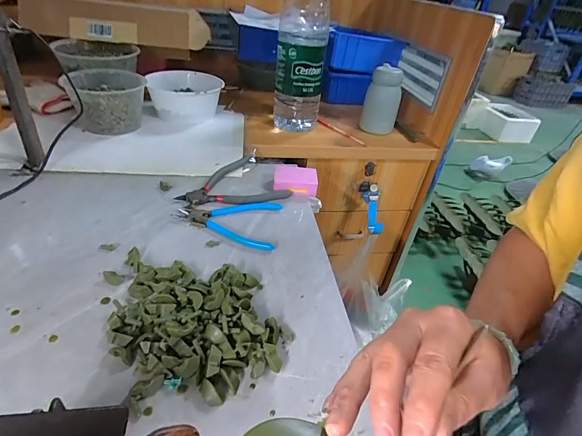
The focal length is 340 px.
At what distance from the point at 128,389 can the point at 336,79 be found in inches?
33.95

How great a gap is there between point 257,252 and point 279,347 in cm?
14.0

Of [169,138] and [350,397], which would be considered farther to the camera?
[169,138]

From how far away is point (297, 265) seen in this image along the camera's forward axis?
43.0cm

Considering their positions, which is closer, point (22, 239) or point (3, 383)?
point (3, 383)

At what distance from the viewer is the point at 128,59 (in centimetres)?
75.0

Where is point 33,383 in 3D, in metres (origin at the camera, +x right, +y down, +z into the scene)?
(-0.221, 0.142, 0.288)

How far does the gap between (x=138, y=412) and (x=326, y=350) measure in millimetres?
174

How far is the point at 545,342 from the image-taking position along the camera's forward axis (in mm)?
240

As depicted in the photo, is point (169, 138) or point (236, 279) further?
point (169, 138)

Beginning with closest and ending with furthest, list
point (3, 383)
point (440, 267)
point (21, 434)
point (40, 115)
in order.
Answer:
point (21, 434) → point (3, 383) → point (40, 115) → point (440, 267)

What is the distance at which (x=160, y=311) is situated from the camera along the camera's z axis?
1.112ft

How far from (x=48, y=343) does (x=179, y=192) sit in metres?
0.273

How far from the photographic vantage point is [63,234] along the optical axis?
0.444 metres

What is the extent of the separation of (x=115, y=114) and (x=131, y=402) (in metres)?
0.531

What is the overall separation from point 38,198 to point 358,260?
64.1 centimetres

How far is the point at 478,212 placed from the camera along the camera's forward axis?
1694 mm

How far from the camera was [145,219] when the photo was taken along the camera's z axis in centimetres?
47.9

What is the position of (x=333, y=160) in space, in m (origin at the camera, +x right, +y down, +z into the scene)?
(0.095, -0.128, 0.746)

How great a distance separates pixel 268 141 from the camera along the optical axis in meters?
0.708

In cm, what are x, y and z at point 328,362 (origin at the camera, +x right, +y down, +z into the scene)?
(3.6, 14.1, 32.7)

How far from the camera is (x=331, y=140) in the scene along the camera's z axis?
0.759 meters

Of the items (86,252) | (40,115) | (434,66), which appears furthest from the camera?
(434,66)
